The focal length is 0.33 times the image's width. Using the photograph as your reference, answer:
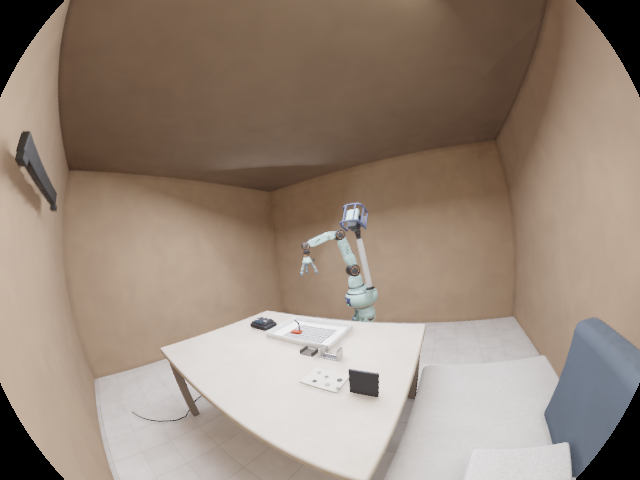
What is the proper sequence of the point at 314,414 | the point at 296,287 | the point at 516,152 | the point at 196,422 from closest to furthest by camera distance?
the point at 314,414, the point at 196,422, the point at 516,152, the point at 296,287

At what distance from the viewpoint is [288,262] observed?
4.248m

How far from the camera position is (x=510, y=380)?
753 mm

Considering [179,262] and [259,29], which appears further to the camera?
[179,262]

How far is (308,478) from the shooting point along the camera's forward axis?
2.247 ft

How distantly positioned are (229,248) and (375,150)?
2846 mm

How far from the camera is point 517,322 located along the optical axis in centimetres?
187.5

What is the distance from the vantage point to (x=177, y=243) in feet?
8.621

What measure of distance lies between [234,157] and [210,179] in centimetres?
90.1

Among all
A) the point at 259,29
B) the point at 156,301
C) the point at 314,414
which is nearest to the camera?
the point at 314,414

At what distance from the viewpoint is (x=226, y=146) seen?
2.114 meters

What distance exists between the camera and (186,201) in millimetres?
2795

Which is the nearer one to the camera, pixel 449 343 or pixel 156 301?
pixel 449 343

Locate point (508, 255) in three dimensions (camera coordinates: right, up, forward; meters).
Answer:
(2.689, -0.221, 2.162)

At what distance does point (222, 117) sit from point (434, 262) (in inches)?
125.97

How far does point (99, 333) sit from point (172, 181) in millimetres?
2426

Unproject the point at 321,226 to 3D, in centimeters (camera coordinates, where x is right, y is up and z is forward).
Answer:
(2.7, 24.3, 379.6)

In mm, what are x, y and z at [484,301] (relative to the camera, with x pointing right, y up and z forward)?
(2426, -907, 2362)

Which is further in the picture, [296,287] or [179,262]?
[296,287]

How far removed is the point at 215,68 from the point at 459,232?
10.861ft

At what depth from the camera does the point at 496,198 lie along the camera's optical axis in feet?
7.315

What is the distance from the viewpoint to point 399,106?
5.445 ft

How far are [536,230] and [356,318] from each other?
7.464 ft
